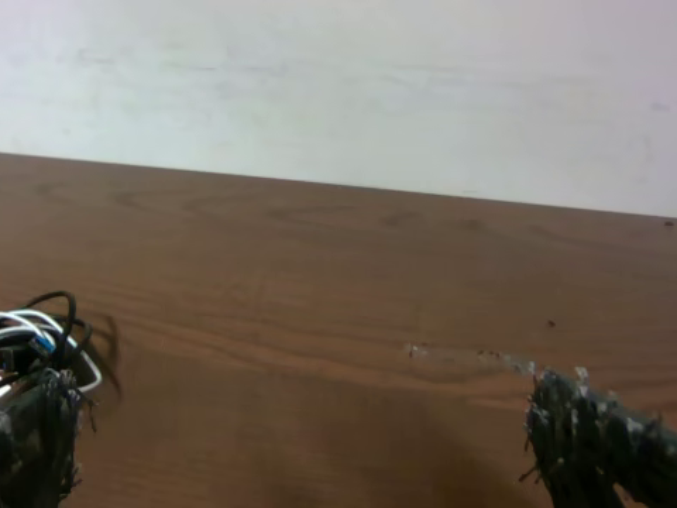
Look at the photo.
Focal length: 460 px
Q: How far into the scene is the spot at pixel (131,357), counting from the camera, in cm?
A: 31.7 centimeters.
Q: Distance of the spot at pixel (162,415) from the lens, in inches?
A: 11.0 inches.
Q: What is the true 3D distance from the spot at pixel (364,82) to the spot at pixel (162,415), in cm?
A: 42.1 centimeters.
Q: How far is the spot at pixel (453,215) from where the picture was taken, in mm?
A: 549 millimeters.
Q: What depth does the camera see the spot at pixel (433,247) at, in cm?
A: 48.1 centimeters.
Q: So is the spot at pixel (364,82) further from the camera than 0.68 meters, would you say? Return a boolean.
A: False
